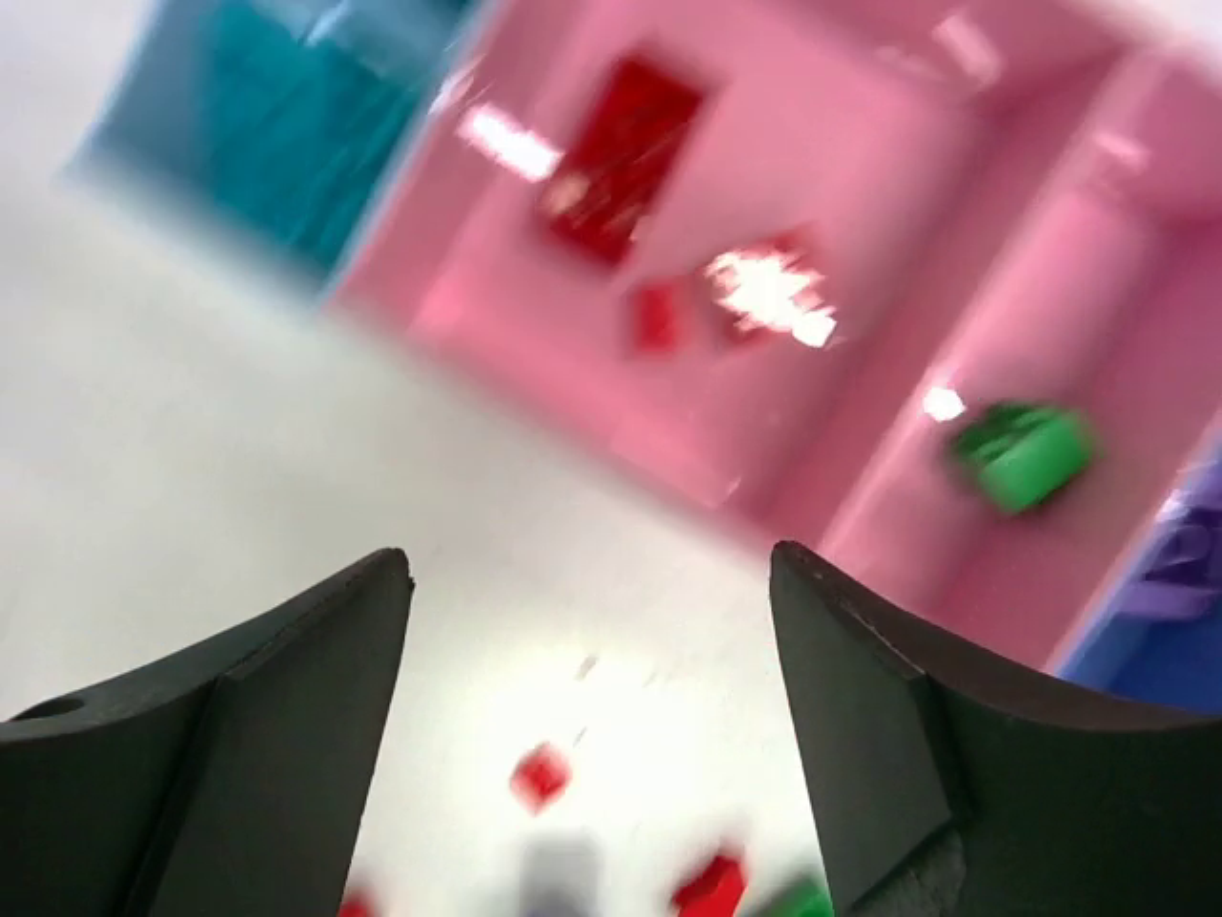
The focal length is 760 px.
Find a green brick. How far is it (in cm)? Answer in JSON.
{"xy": [1026, 455], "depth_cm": 23.8}
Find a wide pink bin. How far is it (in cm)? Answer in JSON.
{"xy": [554, 363], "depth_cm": 26.6}
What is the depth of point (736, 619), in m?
0.281
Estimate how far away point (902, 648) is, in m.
0.090
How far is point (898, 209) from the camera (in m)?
0.257
